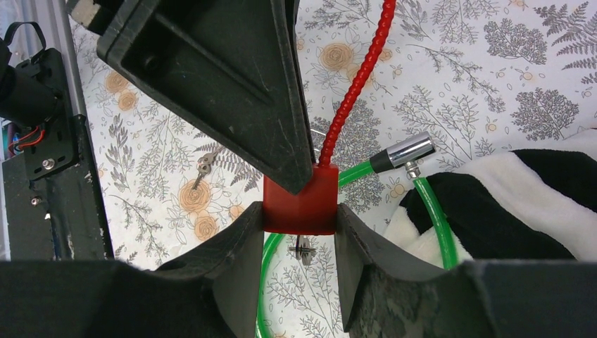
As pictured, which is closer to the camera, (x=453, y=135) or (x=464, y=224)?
(x=464, y=224)

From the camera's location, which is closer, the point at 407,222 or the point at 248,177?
the point at 407,222

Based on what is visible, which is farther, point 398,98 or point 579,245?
point 398,98

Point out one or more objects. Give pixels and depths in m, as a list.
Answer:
- small metal key (205,166): 0.360 m

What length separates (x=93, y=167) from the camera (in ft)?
1.285

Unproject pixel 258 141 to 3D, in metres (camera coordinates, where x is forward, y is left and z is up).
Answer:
(0.118, 0.017, 0.012)

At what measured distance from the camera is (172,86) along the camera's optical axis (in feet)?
0.373

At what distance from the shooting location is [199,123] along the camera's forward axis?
0.371ft

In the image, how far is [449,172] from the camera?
283 mm

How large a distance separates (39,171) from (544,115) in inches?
23.66

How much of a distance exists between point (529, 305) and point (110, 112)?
480 mm

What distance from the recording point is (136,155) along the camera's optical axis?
1.252ft

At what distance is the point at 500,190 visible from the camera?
26.1 centimetres

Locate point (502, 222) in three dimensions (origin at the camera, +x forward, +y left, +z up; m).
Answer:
(0.240, -0.160, -0.040)

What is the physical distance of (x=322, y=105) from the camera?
0.356 metres

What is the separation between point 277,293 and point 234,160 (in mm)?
155

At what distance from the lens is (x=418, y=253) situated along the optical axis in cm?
27.0

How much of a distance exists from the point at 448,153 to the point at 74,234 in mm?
441
